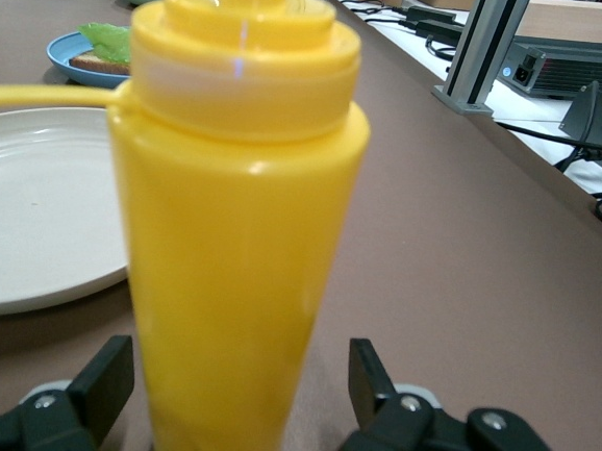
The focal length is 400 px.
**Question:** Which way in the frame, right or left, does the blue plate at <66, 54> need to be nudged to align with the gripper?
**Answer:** Right

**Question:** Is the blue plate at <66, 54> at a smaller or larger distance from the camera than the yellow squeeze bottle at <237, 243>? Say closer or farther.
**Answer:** Farther

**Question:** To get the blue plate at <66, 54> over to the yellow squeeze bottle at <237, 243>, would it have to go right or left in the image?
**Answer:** Right

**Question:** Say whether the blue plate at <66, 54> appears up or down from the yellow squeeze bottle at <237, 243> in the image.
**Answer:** Up

